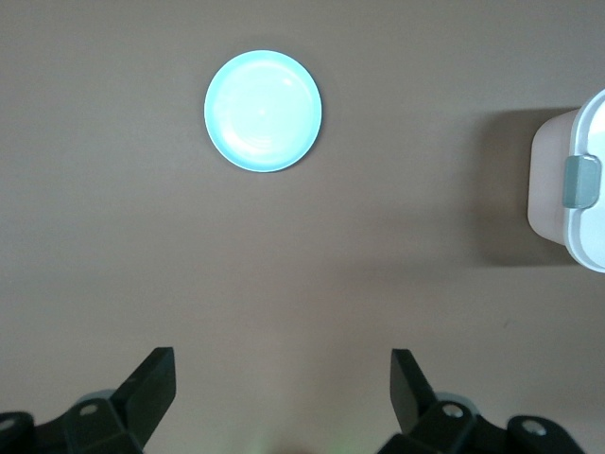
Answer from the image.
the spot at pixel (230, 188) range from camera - 61.3 cm
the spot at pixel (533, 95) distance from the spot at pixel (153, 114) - 61.2 cm
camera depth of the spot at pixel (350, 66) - 57.8 cm
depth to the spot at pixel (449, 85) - 57.8 cm
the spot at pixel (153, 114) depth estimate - 59.7 cm
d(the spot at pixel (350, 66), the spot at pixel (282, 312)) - 42.4 cm
